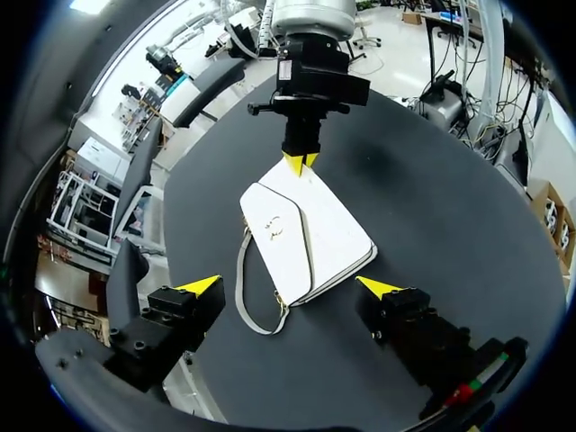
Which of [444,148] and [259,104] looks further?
[444,148]

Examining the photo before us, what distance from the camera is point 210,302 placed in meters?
0.090

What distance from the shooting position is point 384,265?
223 millimetres

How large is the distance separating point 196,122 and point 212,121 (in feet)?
0.481

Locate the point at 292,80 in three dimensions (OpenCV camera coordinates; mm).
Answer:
(6, -139, 163)

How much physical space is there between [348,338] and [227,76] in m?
1.533

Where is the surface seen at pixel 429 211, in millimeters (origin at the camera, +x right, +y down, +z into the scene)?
(200, -4, 214)

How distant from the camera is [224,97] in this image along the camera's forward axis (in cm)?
268.4

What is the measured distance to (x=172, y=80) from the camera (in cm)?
290.9

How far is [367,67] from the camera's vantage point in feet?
5.100

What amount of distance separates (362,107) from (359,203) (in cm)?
22.6

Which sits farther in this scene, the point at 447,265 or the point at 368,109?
the point at 368,109

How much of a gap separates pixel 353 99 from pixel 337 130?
206 millimetres

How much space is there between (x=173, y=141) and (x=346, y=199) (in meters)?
4.676

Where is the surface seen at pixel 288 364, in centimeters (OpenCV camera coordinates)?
(0.1, 22.9, 22.5)

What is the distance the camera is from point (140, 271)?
85.2cm

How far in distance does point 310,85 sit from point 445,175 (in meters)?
0.238

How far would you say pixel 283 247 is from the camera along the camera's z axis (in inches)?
9.49

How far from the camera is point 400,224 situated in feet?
0.758

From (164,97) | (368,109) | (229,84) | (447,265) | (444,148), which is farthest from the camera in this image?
(164,97)

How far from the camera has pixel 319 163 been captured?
33.3cm

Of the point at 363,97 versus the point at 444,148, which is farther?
the point at 444,148

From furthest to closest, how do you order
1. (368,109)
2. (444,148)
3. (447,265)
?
(368,109) → (444,148) → (447,265)
